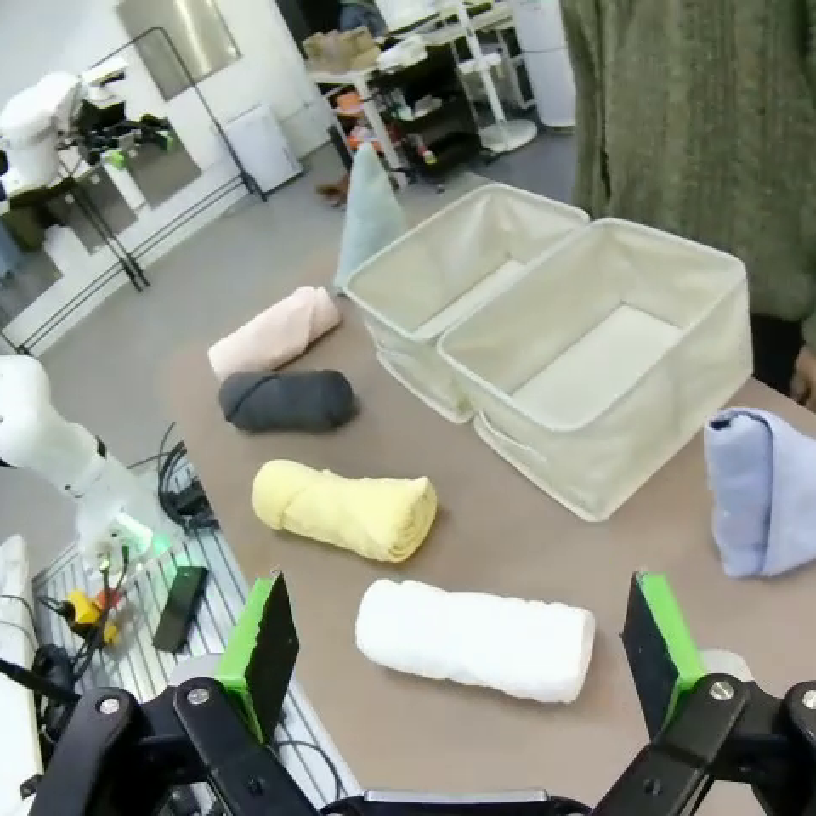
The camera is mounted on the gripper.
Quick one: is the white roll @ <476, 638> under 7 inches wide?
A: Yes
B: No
A: Yes
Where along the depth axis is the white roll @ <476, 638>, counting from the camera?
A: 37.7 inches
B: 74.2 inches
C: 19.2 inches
C: 19.2 inches
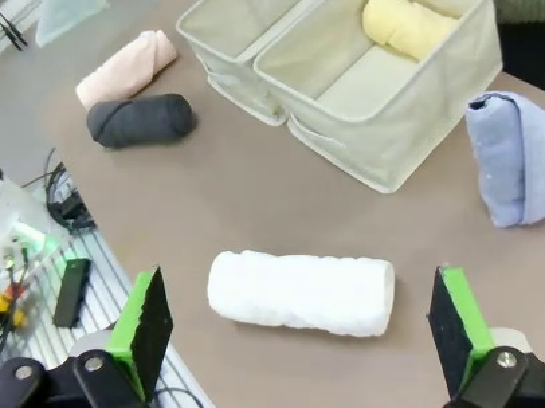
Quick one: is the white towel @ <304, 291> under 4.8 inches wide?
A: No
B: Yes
B: Yes
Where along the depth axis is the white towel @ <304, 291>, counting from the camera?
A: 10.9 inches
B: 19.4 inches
B: 19.4 inches
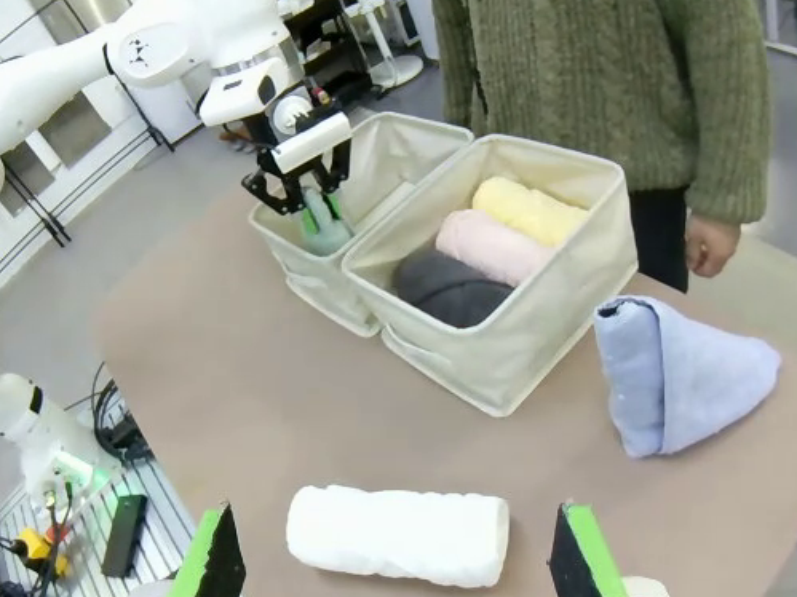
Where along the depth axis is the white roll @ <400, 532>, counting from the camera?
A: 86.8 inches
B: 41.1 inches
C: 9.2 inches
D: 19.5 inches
D: 19.5 inches
